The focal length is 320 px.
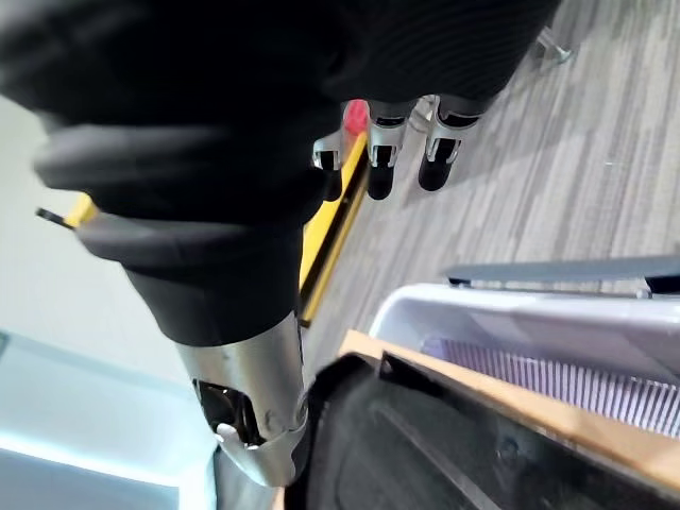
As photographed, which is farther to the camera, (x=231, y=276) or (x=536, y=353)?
(x=536, y=353)

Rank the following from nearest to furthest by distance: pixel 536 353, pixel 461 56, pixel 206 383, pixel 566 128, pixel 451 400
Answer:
pixel 461 56 → pixel 206 383 → pixel 451 400 → pixel 536 353 → pixel 566 128

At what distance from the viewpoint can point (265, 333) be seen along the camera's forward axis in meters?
0.08

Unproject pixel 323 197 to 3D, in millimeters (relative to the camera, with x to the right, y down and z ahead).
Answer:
(-2, -17, 76)

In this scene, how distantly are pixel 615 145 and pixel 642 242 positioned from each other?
0.28 meters

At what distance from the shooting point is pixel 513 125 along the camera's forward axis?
1071 millimetres

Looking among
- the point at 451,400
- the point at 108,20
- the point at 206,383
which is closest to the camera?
the point at 108,20

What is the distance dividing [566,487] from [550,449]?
0.01m

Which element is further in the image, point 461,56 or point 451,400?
point 451,400

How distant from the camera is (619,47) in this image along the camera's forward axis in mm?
827

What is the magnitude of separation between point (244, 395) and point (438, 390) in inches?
4.38

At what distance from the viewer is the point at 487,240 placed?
943 mm

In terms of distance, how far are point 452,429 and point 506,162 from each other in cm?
108.6

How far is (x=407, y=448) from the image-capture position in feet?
0.54

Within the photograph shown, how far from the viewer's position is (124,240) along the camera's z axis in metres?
0.05

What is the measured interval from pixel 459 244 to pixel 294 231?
1.06m

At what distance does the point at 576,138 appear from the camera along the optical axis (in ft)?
2.72

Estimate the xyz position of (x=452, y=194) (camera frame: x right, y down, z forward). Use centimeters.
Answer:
(44.4, -27.2, 120.9)

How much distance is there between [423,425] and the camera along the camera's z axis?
16.2 centimetres

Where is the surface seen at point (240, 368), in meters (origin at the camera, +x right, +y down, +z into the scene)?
(-0.023, 0.025, 0.079)

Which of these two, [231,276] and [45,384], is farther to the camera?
[45,384]

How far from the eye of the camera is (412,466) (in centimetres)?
15.9

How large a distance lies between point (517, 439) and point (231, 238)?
0.454 ft
